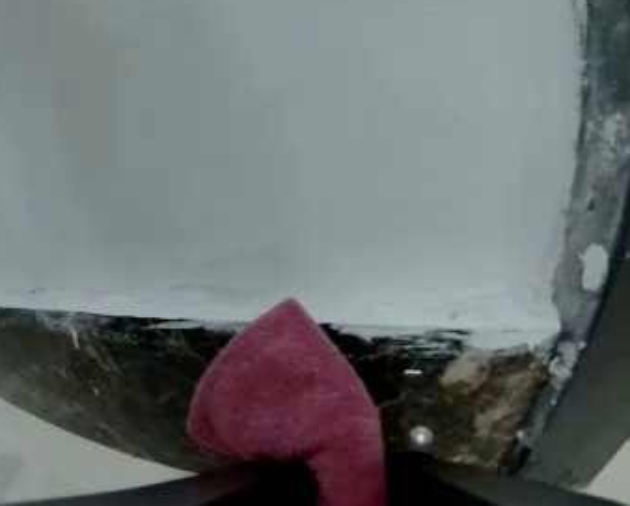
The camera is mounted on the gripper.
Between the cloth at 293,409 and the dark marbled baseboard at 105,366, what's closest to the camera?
Comparing the cloth at 293,409 with the dark marbled baseboard at 105,366, the nearer to the camera is the cloth.
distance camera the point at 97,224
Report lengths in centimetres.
The point at 97,224 has a depth from the camera of 12.4 centimetres.
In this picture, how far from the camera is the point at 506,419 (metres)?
The point at 506,419 appears at a camera distance of 0.087 metres.
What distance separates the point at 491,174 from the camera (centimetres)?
In this image, the depth of the point at 491,174 is roughly 8.9 centimetres.
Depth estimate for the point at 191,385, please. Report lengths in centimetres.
The point at 191,385 has a depth from the camera of 11.3 centimetres.
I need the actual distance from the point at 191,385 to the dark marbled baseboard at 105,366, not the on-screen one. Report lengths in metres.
In the real scene, the point at 191,385 and the dark marbled baseboard at 105,366 are separated by 0.057 metres, point to point.
